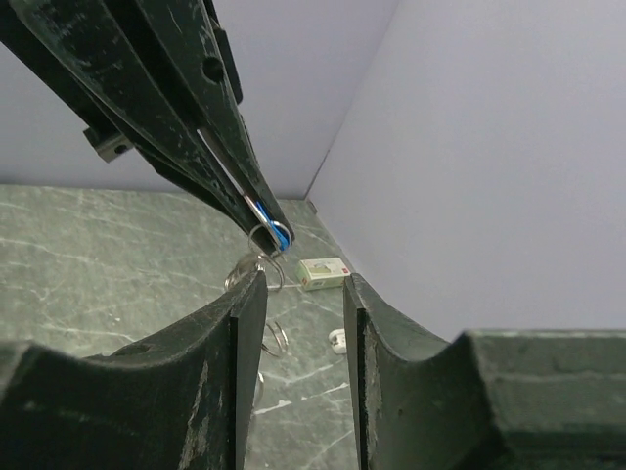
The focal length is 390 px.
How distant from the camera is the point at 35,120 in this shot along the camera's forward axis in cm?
64.2

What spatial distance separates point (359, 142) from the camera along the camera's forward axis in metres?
0.906

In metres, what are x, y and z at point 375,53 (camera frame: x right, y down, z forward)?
(0.122, -0.397, 0.851)

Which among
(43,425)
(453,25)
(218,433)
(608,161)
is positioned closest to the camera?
(43,425)

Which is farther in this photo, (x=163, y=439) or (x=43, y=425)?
(x=163, y=439)

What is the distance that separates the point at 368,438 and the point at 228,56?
5.78 inches

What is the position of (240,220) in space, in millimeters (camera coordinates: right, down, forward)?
(-35, -5, 169)

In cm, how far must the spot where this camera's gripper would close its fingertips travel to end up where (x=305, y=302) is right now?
62.9

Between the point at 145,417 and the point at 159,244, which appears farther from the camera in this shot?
the point at 159,244

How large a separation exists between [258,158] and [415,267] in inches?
17.30

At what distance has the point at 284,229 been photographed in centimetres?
17.1

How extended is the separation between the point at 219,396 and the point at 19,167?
2.652ft

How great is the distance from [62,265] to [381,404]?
678mm

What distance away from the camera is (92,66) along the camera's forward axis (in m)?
0.122

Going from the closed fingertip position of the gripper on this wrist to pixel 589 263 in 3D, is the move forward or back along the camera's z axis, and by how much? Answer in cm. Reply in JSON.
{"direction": "forward", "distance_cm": 38.2}

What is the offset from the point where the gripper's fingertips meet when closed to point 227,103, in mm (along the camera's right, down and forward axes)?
(-33, -67, 0)

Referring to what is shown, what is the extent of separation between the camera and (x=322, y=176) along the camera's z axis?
1026mm

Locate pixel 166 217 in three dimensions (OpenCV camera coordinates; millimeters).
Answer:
(-311, -29, 777)

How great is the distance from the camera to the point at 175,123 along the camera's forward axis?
145mm

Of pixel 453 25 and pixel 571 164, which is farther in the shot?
pixel 453 25

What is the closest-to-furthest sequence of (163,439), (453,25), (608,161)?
(163,439) < (608,161) < (453,25)

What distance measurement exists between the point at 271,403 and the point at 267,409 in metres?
0.012

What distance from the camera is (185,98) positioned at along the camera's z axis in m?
0.149

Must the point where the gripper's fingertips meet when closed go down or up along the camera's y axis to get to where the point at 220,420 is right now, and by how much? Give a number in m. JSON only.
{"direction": "down", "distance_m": 0.025}

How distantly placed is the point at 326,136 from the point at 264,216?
2.720 feet

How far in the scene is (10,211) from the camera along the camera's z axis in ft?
2.080

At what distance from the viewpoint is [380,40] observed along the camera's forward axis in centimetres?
83.1
